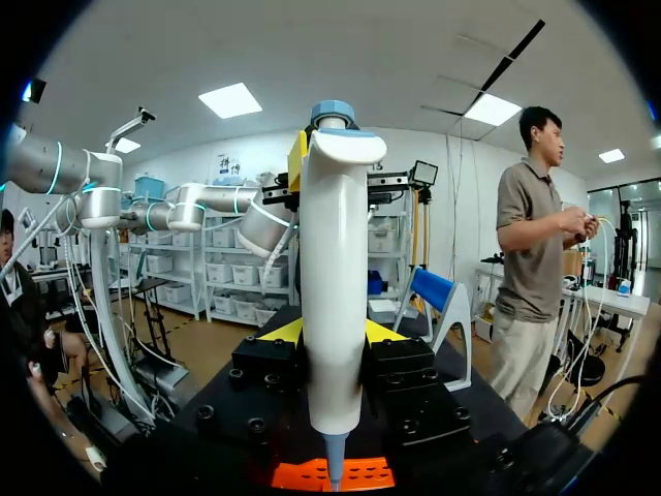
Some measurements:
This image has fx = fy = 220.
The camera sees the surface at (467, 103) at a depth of 1.764m.
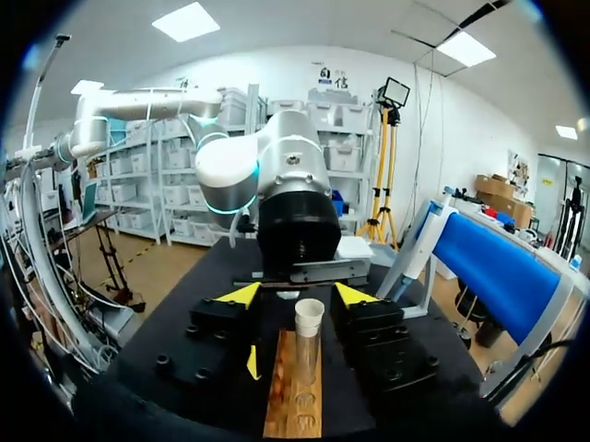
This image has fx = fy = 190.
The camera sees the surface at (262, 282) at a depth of 0.181m.
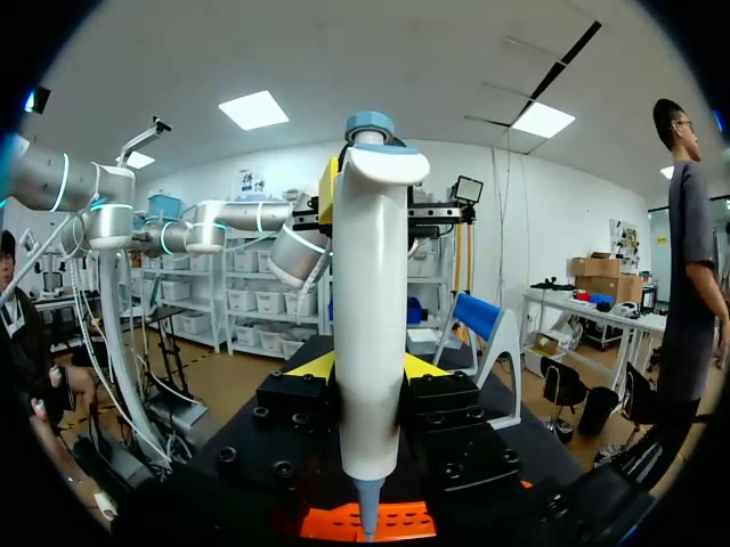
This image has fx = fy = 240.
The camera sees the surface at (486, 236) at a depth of 2.644m.
